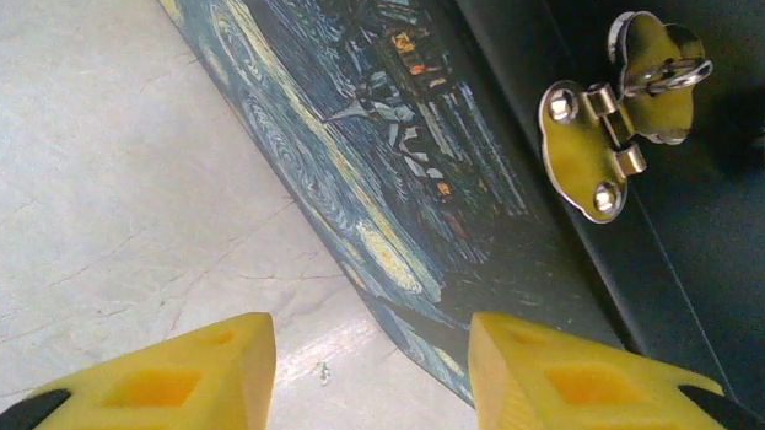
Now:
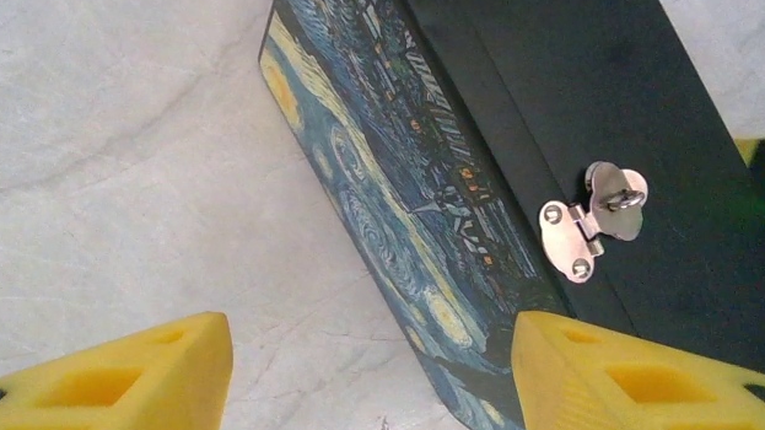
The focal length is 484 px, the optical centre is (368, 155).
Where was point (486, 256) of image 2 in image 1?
[441, 182]
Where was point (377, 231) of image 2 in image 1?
[291, 151]
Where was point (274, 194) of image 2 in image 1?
[158, 111]
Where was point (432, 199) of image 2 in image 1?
[354, 98]
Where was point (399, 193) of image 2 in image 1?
[308, 94]
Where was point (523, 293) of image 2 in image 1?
[502, 237]
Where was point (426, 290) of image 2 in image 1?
[359, 224]
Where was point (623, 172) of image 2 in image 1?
[667, 28]
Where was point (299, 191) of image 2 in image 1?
[191, 104]
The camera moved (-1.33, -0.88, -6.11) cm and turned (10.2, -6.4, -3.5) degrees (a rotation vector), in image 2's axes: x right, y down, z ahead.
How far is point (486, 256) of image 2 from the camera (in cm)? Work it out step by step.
Match in image 1: (441, 182)
Lens distortion: small
With the camera's turn undone = (441, 182) rotated by (-10.2, 6.4, 3.5) degrees = (496, 278)
Disparity in y = 278 - 256 = 22 px
Pixels from centre = 278 - 155 = 123 px
Depth = (focal length * move down - pixels from centre * move ahead) / disparity = (484 * (-0.88) - 123 * (-6.11)) / 22 = (-425.92 - (-751.53)) / 22 = 325.61 / 22 = 14.8 cm
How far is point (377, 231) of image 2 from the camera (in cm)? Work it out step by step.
Match in image 1: (291, 151)
Lens distortion: small
With the camera's turn undone = (291, 151) rotated by (-10.2, 6.4, 3.5) degrees = (343, 234)
Disparity in x = 343 - 377 = -34 px
Pixels from centre = 343 - 368 = -25 px
Depth = (focal length * move right - pixels from centre * move ahead) / disparity = (484 * (-1.33) - (-25) * (-6.11)) / (-34) = (-643.72 - 152.75) / (-34) = -796.47 / (-34) = 23.4 cm
